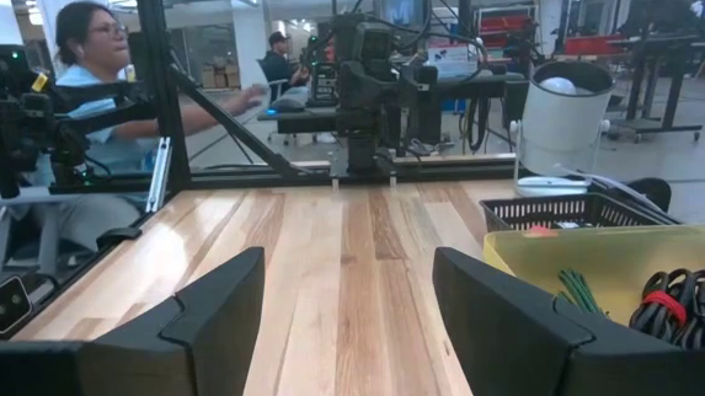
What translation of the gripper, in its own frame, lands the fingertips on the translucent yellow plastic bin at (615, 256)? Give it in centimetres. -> Right: 28.7 centimeters, then down: 14.1 centimeters, then forward: 25.0 centimeters
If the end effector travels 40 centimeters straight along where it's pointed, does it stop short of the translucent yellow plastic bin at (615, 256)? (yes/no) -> No
